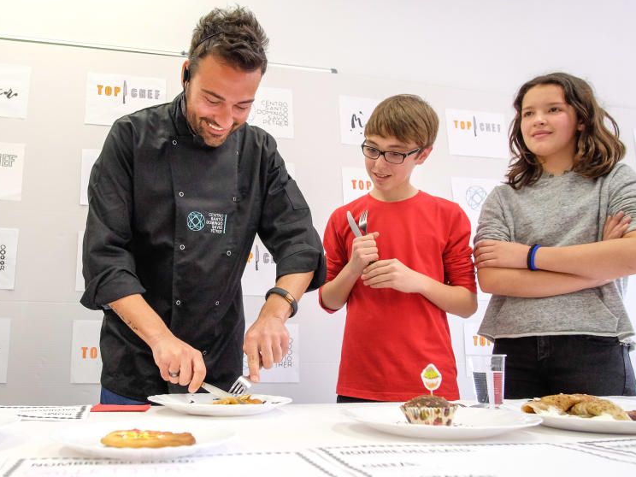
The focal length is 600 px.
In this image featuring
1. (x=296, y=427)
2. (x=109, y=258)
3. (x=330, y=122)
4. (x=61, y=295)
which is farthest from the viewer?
(x=330, y=122)

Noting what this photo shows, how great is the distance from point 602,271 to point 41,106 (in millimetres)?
2008

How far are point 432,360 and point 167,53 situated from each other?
1.68 metres

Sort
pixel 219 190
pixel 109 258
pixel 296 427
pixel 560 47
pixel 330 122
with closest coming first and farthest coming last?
pixel 296 427, pixel 109 258, pixel 219 190, pixel 330 122, pixel 560 47

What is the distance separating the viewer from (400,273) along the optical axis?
156 centimetres

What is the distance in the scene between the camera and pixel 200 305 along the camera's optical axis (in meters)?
1.48

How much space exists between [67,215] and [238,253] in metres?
1.00

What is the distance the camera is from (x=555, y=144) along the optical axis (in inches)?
67.2

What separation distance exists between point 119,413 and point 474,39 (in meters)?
2.65

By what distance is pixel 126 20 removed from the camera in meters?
2.48

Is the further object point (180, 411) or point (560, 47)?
point (560, 47)

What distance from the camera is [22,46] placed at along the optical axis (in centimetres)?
229

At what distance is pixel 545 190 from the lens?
1684mm

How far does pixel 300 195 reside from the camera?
1670mm

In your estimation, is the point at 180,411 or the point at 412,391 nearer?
the point at 180,411

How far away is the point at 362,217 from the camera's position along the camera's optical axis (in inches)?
67.4

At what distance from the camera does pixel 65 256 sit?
220 cm

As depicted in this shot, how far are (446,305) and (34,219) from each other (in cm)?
152

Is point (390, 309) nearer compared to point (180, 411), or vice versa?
point (180, 411)

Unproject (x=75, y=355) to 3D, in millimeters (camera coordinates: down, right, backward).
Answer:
(423, -879, -2169)

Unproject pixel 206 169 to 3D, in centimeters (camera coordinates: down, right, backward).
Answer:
(-18, -29, -154)

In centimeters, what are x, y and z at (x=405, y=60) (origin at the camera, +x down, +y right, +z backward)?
(-87, 42, -289)

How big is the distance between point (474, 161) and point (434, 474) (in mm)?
2391
